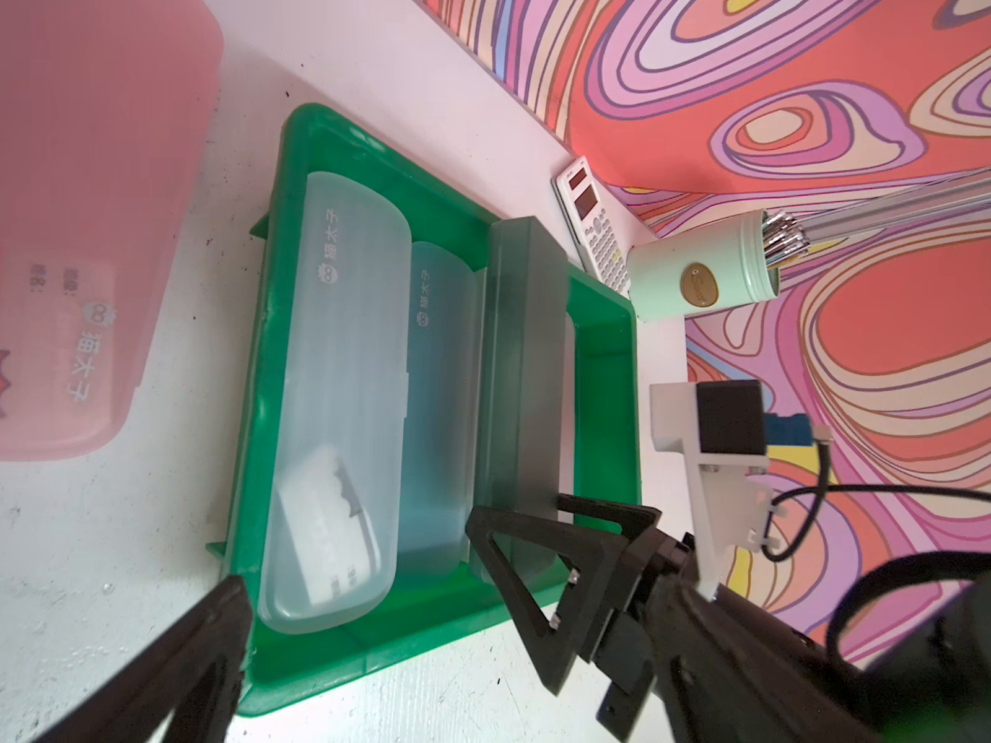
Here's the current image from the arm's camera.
> what is distance of the green storage box at pixel column 295, row 667 to the camera
Use inches. Number only.
6.8
> left or right of the gripper, the green storage box at pixel column 295, row 667?
left
> Lining up with the pink case at pixel column 2, row 334 — what's the left/right and up/down move for the gripper? Use inches. Number only. Positive means right and down.
[-6.4, -1.2]
